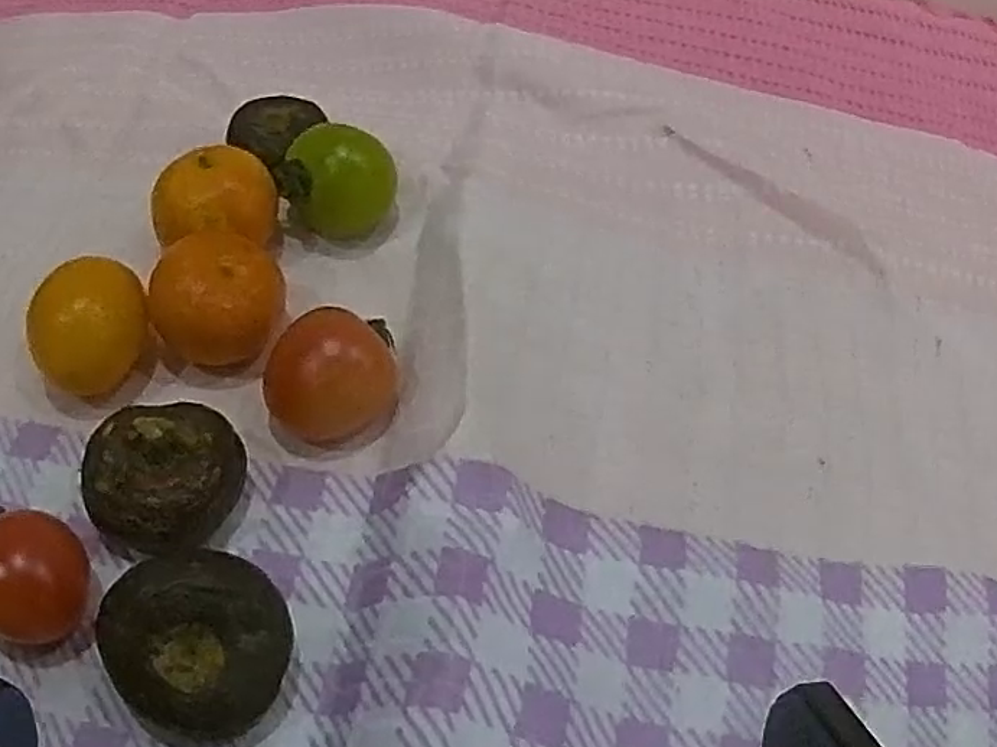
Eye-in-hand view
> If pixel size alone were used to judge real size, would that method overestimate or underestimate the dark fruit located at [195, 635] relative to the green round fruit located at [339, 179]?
overestimate
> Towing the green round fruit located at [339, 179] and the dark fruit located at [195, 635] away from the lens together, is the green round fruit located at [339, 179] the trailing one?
no
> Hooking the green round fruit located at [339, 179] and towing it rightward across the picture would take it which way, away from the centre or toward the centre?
toward the centre
